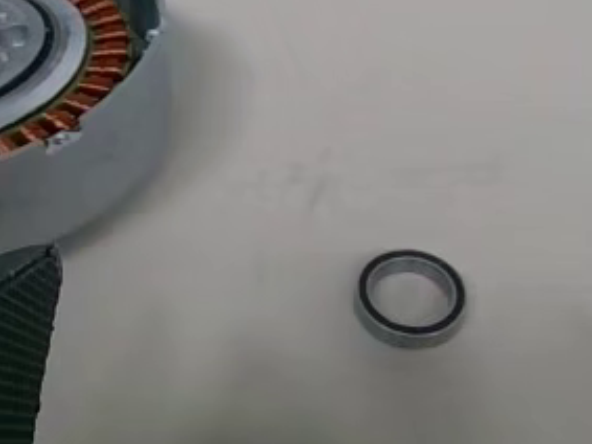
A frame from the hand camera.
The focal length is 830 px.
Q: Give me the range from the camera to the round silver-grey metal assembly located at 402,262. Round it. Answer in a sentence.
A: The round silver-grey metal assembly located at 402,262 lies at roughly 6 inches from the camera.
